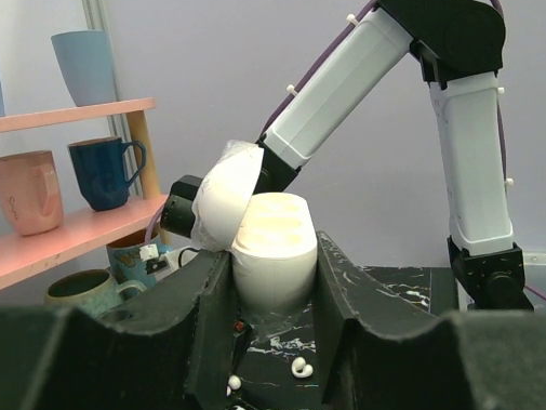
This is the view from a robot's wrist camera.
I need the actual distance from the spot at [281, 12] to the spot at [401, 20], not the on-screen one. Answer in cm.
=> About 45.6 centimeters.
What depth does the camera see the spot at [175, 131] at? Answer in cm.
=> Approximately 93.3 centimeters.
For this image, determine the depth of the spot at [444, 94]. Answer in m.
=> Looks like 0.407 meters.
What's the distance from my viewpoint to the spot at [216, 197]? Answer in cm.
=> It's about 11.5 centimeters away.
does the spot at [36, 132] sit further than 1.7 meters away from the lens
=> no
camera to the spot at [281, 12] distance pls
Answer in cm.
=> It's about 78.3 centimeters away.
